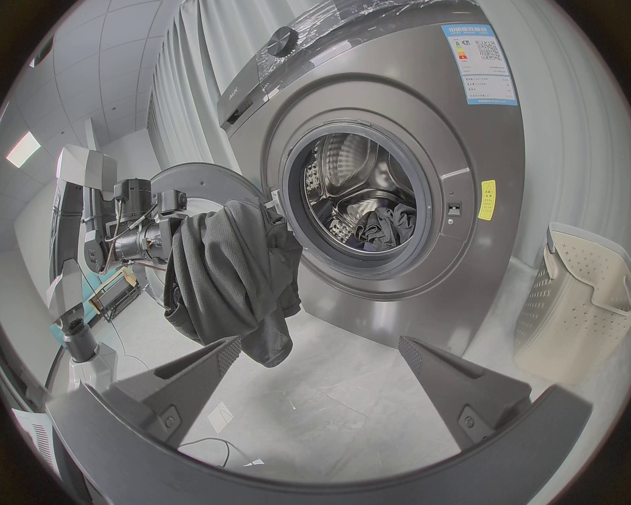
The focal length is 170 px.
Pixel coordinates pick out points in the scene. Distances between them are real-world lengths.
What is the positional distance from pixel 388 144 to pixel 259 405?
2.458 ft

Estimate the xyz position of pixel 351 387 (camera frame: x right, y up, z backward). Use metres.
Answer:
(0.106, -0.404, -0.421)

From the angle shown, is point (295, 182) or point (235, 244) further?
point (295, 182)

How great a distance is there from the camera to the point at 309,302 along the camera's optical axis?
24.92 inches

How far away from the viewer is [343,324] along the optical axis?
22.33 inches

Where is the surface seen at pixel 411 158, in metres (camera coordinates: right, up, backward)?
(0.132, 0.130, -0.199)

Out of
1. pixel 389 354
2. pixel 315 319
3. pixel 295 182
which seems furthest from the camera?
pixel 315 319

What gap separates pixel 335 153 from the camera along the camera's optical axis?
0.57 metres

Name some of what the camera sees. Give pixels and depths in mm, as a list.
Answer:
- drum [358,196]: 601 mm

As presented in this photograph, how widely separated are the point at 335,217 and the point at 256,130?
447mm

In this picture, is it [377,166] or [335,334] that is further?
[335,334]

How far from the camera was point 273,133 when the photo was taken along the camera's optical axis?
30.9 centimetres

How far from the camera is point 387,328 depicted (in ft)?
1.41

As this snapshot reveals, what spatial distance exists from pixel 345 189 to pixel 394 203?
0.19m

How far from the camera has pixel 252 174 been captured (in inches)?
16.49

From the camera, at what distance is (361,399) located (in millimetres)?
379

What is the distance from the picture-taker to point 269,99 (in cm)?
25.6

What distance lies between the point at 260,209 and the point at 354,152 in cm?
47.0
